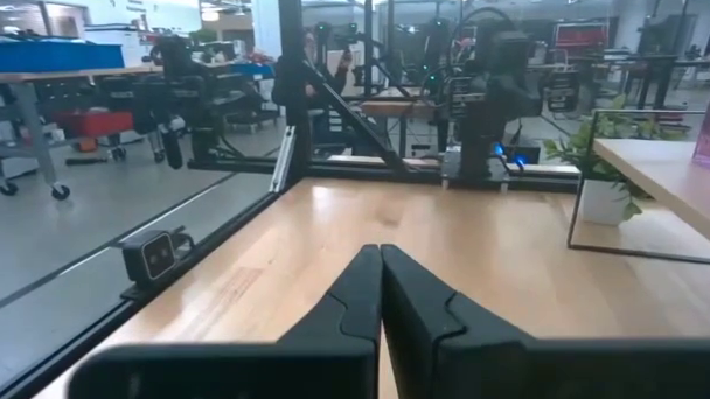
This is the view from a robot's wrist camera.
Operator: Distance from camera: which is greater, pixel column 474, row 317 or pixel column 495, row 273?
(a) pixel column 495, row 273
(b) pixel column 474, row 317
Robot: a
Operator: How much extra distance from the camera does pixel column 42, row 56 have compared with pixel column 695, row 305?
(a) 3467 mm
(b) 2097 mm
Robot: b
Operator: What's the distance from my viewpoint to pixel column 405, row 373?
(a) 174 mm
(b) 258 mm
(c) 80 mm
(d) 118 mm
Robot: c
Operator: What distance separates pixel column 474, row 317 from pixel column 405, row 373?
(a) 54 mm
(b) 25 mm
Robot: b
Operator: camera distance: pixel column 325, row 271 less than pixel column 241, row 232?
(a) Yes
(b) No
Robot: a
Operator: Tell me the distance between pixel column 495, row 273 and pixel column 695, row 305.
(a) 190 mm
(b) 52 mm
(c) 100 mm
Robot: a
